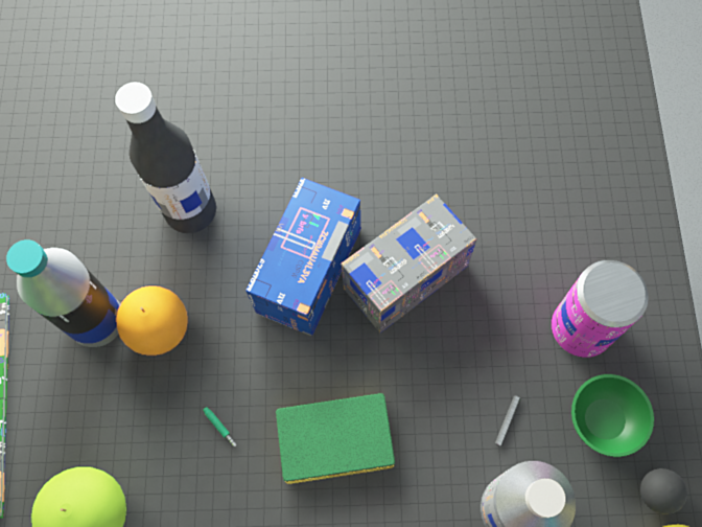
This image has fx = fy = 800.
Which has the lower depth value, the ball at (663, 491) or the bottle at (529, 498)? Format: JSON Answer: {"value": "bottle"}
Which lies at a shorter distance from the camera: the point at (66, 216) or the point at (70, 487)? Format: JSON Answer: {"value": "point at (70, 487)"}
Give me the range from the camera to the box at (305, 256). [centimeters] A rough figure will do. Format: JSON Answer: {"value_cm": 81}
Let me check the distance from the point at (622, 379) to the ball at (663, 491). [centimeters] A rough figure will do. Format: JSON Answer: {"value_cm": 11}
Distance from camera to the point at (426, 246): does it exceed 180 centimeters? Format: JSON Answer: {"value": false}
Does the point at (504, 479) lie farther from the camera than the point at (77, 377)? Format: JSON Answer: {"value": false}
